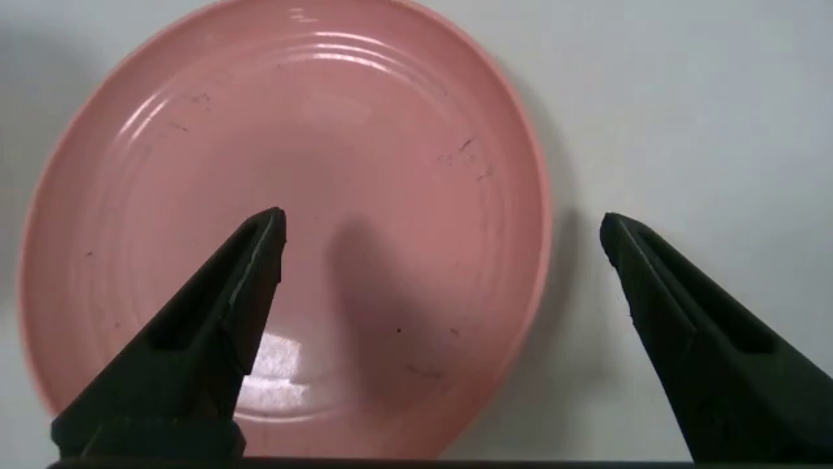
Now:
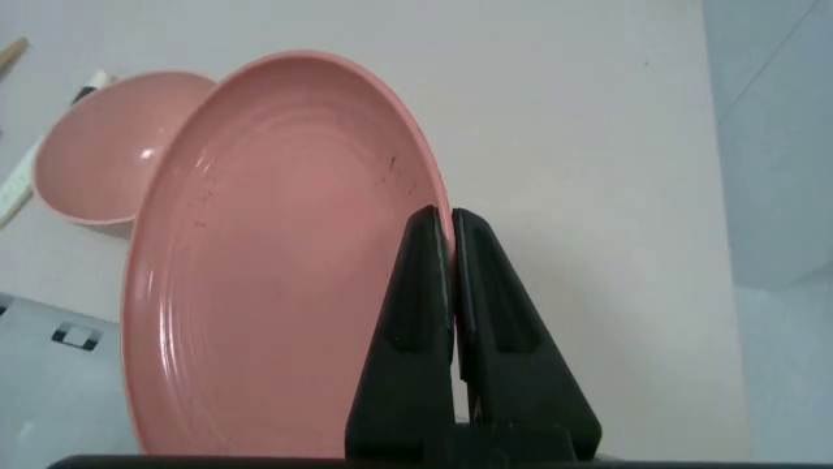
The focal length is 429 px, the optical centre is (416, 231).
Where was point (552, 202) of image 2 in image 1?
[624, 162]
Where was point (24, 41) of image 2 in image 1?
out of view
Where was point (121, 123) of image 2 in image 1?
out of view
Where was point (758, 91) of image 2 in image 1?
out of view
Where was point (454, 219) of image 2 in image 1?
on the gripper
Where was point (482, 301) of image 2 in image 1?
on the gripper
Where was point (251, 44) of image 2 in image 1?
out of view
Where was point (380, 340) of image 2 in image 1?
on the gripper
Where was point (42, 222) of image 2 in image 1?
out of view
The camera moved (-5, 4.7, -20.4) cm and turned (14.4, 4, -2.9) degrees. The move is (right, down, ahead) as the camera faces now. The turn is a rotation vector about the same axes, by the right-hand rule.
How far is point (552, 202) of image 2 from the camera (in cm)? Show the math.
In image 1: (624, 162)
Lens distortion: small
With the camera's turn undone = (624, 162) rotated by (-14.4, -4, 2.9) degrees = (587, 280)
Shift in y = 280 − 202 = 78 px
Pixels from centre = 280 − 231 = 49 px
Depth = (focal length × move down − pixels from centre × move ahead) ÷ shift = (429 × 4.7 − 49 × (-20.4)) ÷ 78 = (2016.3 − (-999.6)) ÷ 78 = 3015.9 ÷ 78 = 38.7 cm
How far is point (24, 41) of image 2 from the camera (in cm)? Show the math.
In image 1: out of view, so can't triangulate
Depth ≈ 53.8 cm
